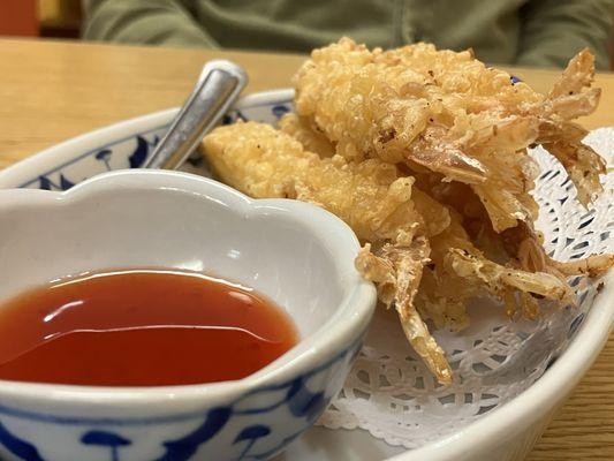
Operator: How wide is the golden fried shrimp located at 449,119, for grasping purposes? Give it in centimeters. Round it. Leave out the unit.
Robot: 3
